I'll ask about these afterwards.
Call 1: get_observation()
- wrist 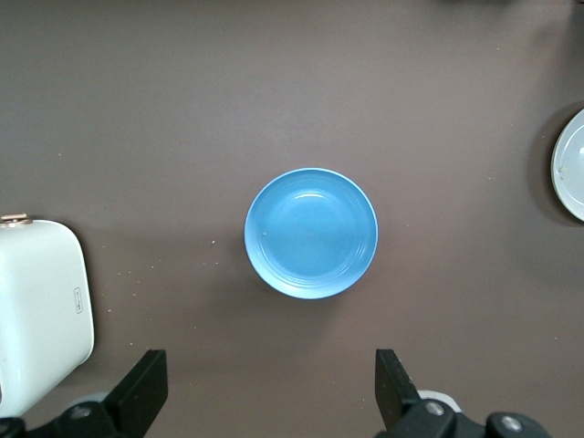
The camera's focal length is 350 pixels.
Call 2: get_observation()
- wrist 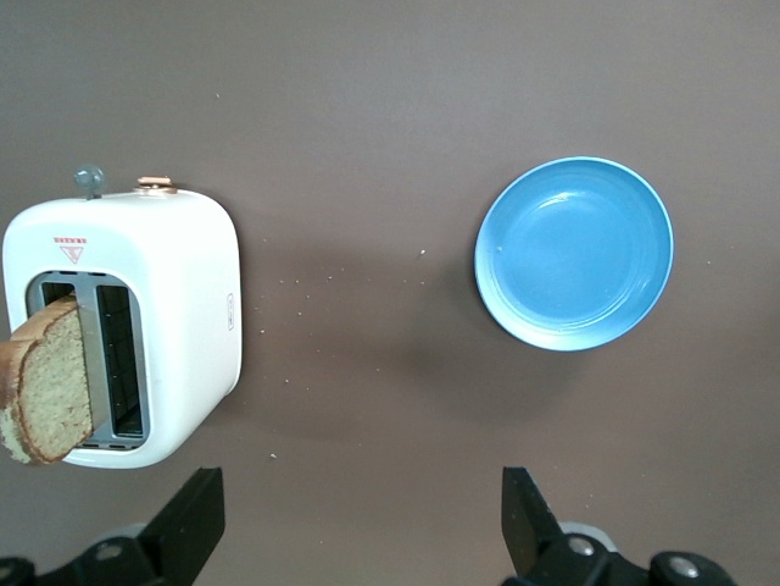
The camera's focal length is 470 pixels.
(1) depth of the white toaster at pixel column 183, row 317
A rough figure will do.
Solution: 378 mm
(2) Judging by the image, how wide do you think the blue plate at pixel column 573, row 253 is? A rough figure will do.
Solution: 199 mm
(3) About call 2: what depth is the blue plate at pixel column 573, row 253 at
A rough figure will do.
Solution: 493 mm
